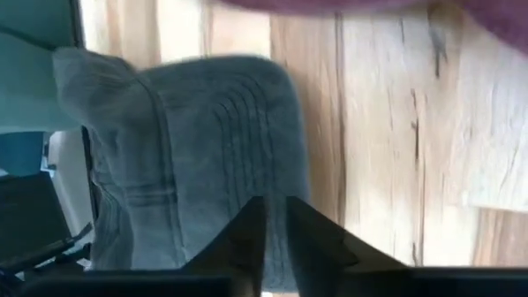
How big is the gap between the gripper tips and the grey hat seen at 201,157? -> 5.0 cm
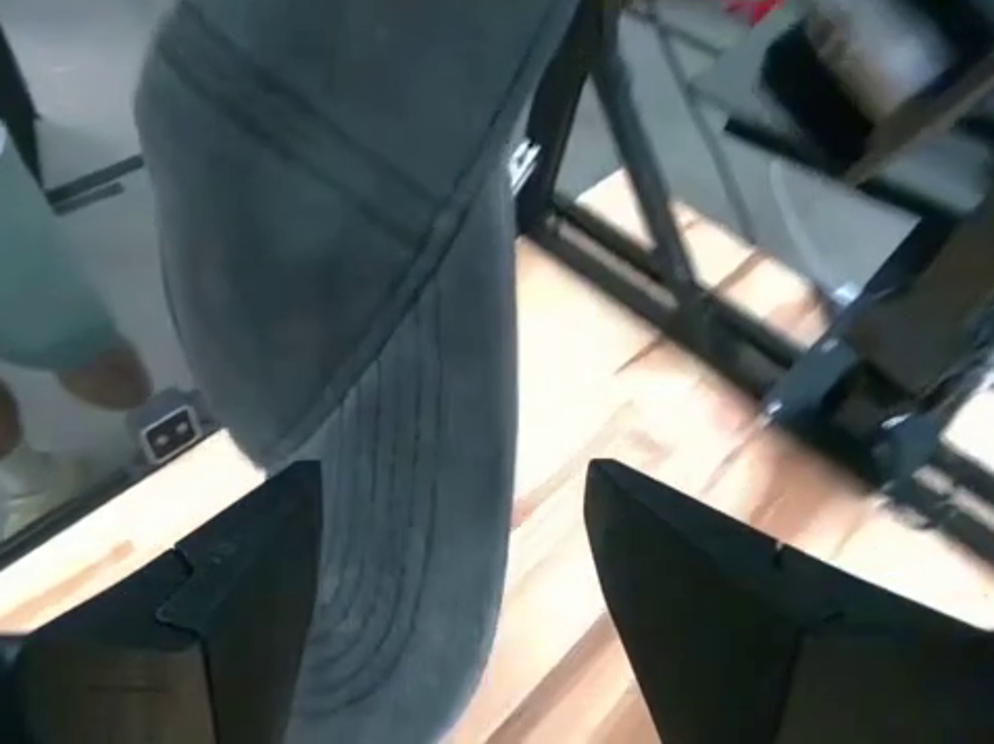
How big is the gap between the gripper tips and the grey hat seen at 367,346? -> 4.2 cm
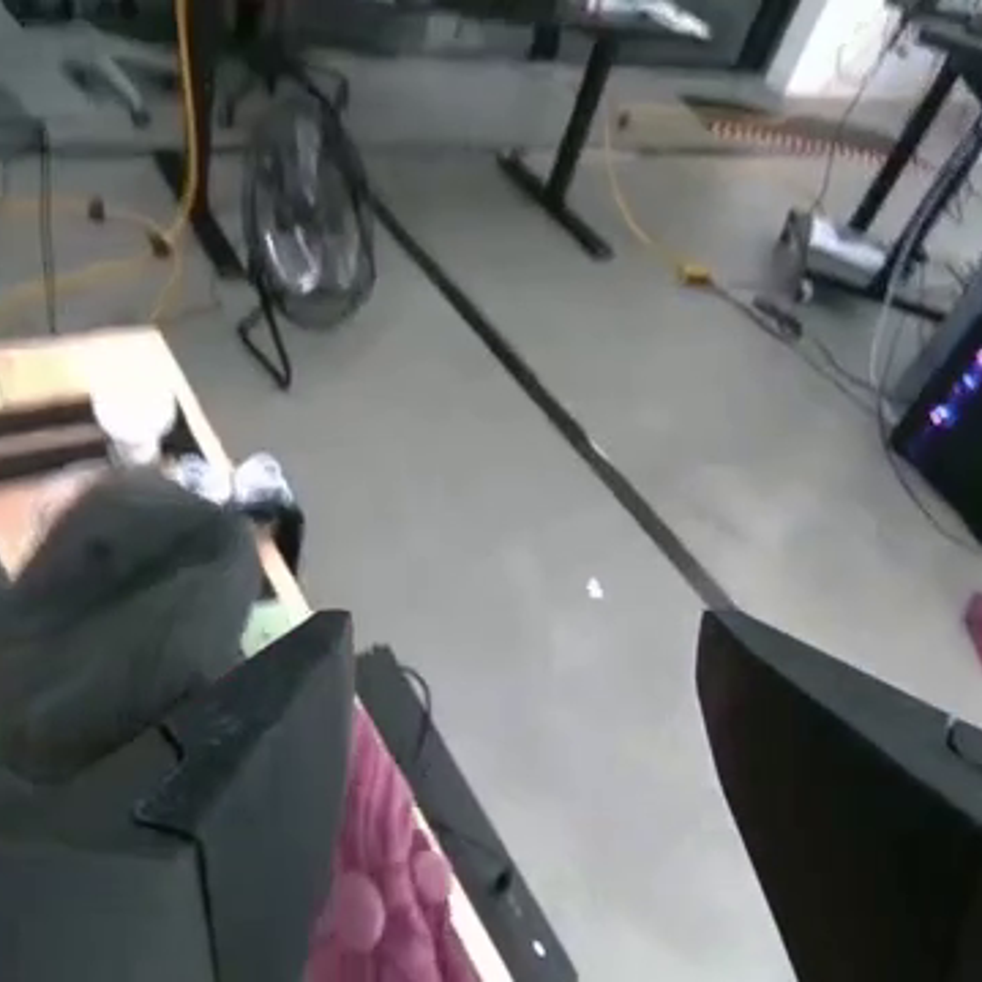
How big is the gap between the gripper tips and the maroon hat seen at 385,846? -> 19.4 cm
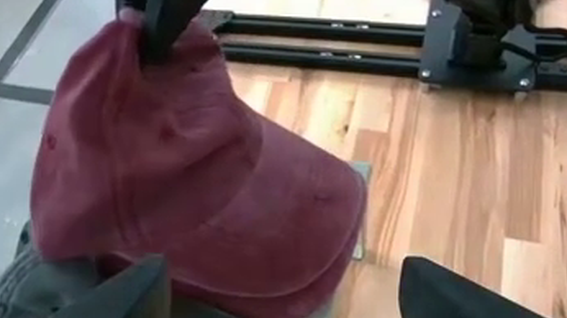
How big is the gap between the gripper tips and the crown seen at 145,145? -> 19.0 cm
